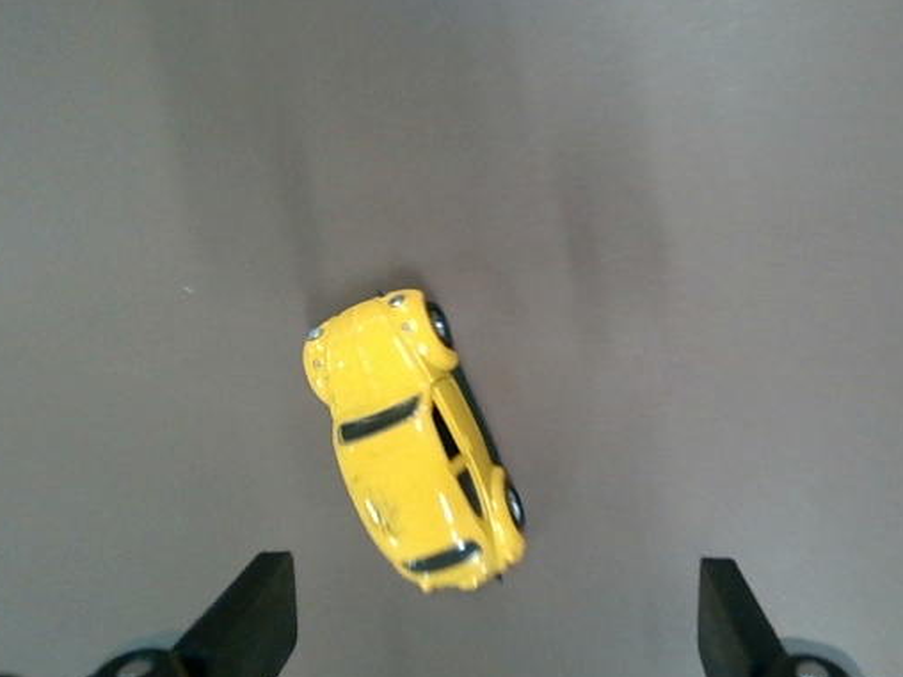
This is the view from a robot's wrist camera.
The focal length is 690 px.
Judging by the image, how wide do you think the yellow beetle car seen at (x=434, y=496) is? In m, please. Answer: Approx. 0.049m.
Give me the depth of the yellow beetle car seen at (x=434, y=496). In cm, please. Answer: Approx. 21.3cm.
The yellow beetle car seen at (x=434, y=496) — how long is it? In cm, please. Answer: Approx. 10.1cm.
